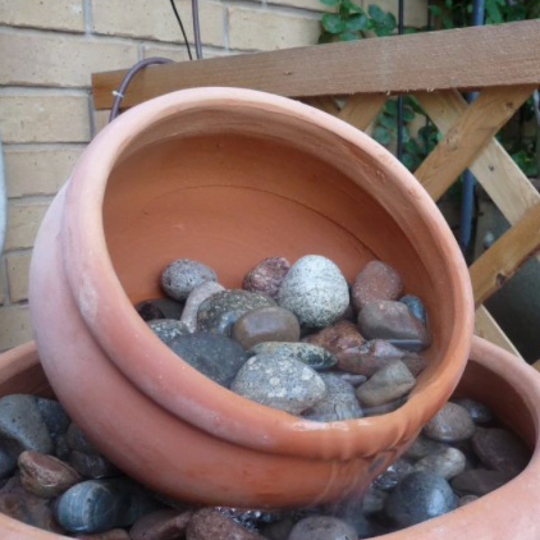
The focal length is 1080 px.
bigger of the light colored brick located at (x=158, y=19) and the pebble located at (x=103, y=506) ... The light colored brick
the speckled gray stone located at (x=279, y=383) estimated length ... 6.7 centimetres
closer to camera (the light colored brick located at (x=158, y=19) vs the pebble located at (x=103, y=506)) ... The pebble
the wet stone located at (x=223, y=535) distance from the pebble located at (x=103, y=506) ... 10.9 centimetres
